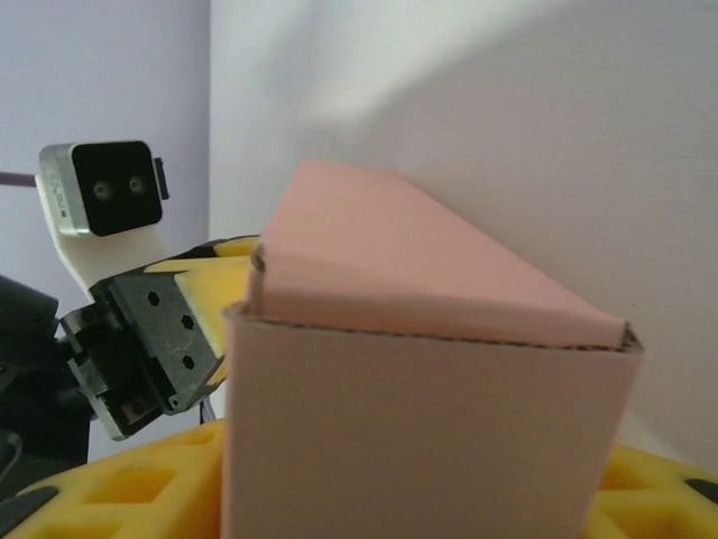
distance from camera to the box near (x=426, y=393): 4.9 cm
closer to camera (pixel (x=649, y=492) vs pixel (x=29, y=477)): pixel (x=649, y=492)
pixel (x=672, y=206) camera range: 9.1 cm
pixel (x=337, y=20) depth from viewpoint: 22.7 cm
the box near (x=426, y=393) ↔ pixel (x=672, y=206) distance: 7.7 cm
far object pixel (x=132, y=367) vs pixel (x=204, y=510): pixel (x=132, y=367)
